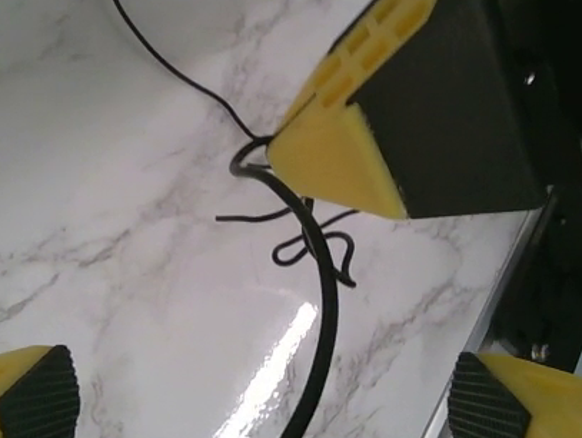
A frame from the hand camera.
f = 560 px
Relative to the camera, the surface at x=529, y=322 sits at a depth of 38cm.
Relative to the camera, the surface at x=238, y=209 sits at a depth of 31cm.
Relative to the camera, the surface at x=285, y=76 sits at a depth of 34cm.
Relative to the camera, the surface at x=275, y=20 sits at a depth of 34cm.
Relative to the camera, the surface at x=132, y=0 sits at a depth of 30cm.
